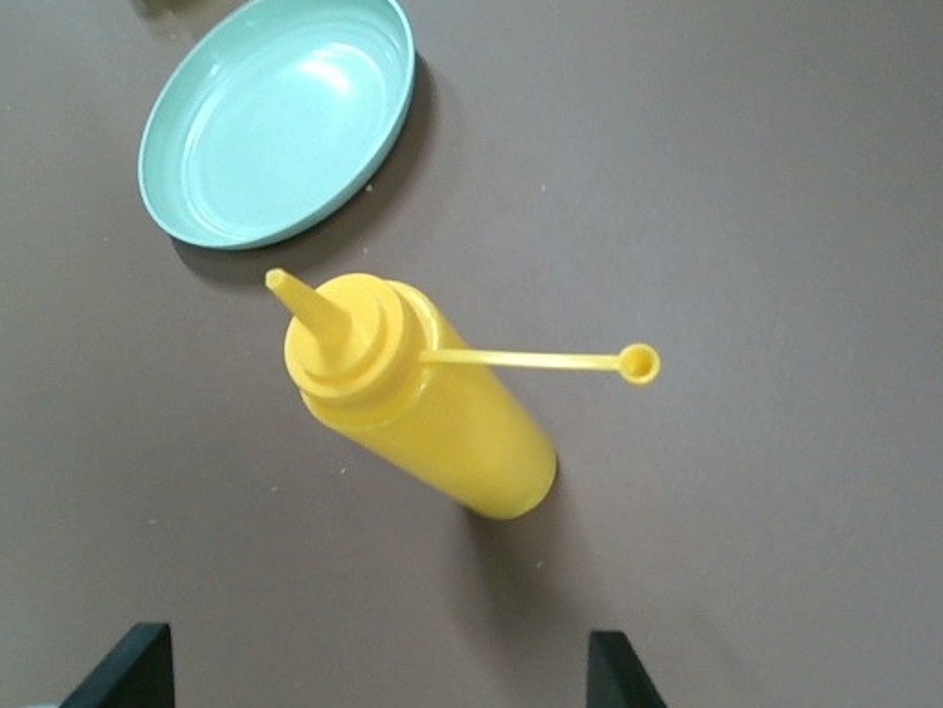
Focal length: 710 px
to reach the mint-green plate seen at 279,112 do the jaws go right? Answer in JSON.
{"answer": false}

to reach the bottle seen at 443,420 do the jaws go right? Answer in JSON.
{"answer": true}

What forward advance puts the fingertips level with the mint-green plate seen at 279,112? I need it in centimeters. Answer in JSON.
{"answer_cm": 32.2}

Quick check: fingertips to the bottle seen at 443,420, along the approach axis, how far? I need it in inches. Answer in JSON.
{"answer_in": 2.1}

